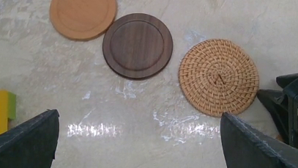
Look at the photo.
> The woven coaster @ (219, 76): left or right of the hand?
Right
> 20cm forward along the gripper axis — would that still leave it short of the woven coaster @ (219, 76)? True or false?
False
